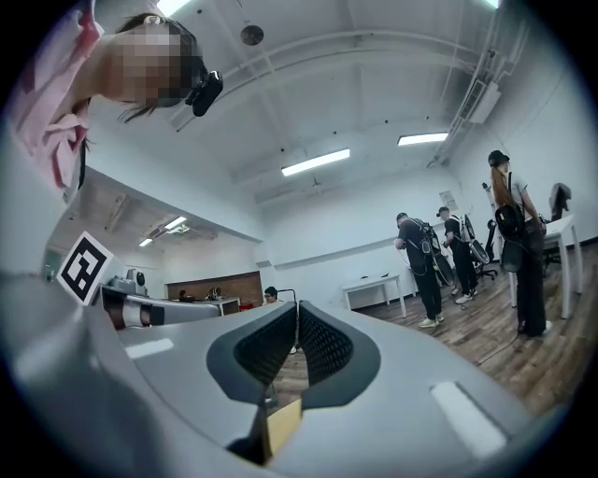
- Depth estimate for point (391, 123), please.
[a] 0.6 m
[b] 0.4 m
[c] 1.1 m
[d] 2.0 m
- d
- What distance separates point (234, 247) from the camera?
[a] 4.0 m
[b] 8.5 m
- a
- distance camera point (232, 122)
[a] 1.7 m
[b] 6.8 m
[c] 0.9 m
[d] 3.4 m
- a
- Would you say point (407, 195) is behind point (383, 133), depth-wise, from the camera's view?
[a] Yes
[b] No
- a
